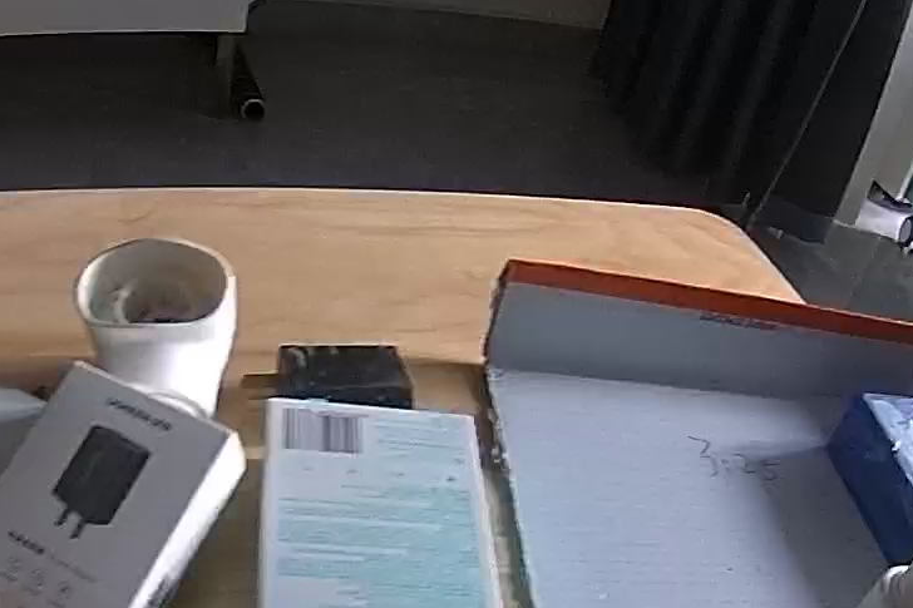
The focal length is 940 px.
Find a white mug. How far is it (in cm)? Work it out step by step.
Location: (153, 300)
Edges: (75, 295), (233, 338)
Span in the image = √((233 − 75)² + (338 − 295)²) = 164 px
Real span ≈ 5.6 cm
Depth = focal length × real span / span in the image = 940 × 5.6 / 164 = 32.1 cm
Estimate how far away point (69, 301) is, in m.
0.385
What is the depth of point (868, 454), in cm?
34.2
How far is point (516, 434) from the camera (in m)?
0.354
